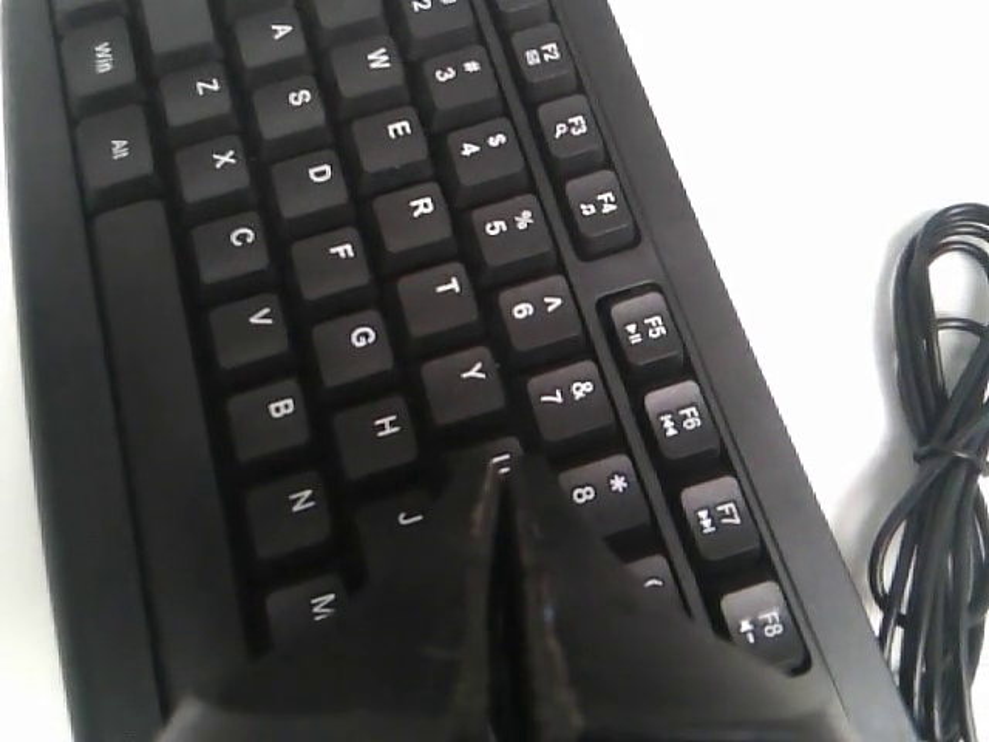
How far does the keyboard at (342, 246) sit from the gripper fingertips?
A) 4.2 cm B) 2.4 cm C) 7.4 cm D) 1.4 cm
C
